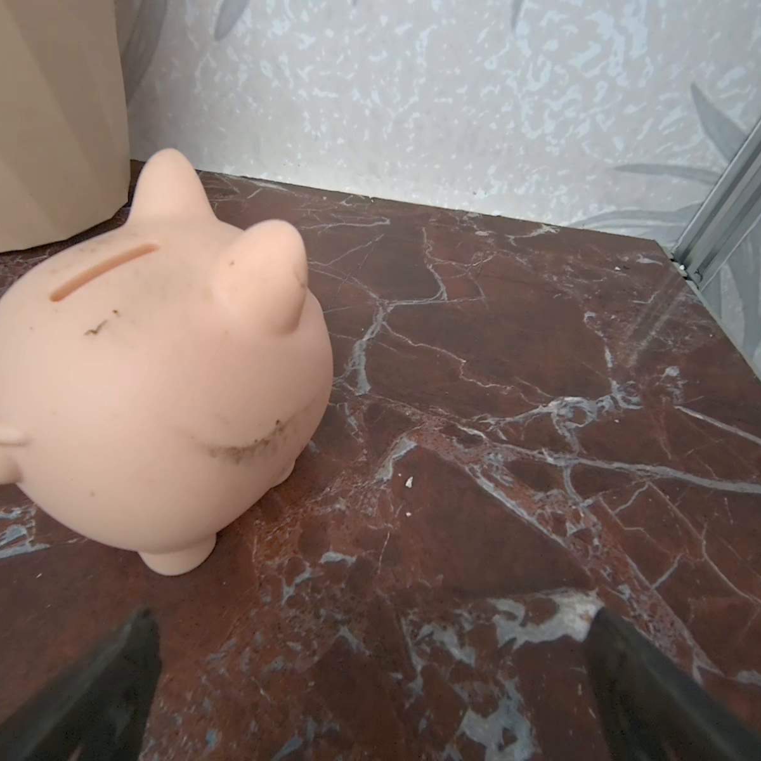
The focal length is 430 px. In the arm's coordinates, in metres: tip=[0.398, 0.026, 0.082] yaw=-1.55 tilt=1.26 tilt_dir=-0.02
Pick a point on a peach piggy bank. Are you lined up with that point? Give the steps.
Peach piggy bank: at (151, 368)
Spot straight below the gripper: (346, 705)
Offset right in the picture ≈ -0.061 m
Offset up in the picture ≈ 0.050 m
Picture right, in the arm's axes = (cos(yaw), sin(yaw)) = (cos(-1.55), sin(-1.55)) = (0.021, -1.000)
Picture up, in the arm's axes = (-sin(yaw), cos(yaw)) = (1.000, 0.021)
Move = offset right × picture right + offset up × picture up = -0.061 × (0.021, -1.000) + 0.050 × (1.000, 0.021) = (0.049, 0.062) m
New position = tip + move = (0.398, 0.026) + (0.049, 0.062) = (0.447, 0.088) m
Distance to move = √(0.049² + 0.062²) = 0.079 m
Lined up (within 0.02 m)? 0.079 ≥ 0.02, so no
